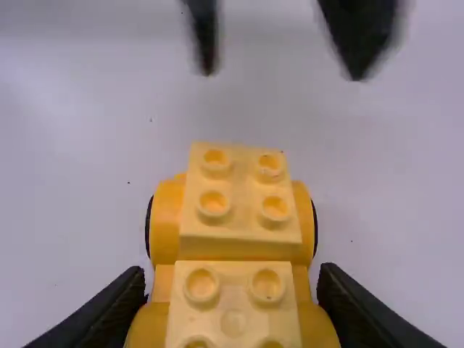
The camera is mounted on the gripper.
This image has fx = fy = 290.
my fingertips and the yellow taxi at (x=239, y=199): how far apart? ~3.1 cm.
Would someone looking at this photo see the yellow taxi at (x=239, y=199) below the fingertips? No.
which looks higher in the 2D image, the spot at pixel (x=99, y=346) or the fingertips The fingertips.
